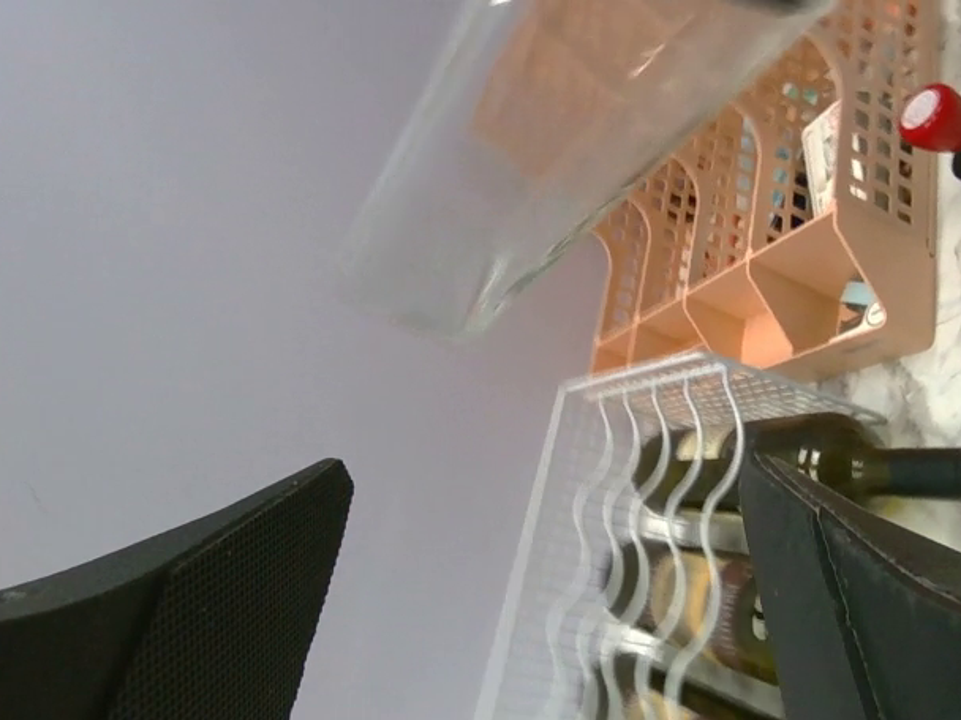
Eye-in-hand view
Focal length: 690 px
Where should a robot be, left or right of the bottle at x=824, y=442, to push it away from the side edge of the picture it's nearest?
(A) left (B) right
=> B
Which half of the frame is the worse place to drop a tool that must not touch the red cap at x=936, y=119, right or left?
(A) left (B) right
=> B
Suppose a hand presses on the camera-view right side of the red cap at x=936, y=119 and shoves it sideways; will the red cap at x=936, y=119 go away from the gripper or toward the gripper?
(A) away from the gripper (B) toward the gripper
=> B
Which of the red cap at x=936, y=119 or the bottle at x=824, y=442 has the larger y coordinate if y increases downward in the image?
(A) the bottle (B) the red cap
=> A
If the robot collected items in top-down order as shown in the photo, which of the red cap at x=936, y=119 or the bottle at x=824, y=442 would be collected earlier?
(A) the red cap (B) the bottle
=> A
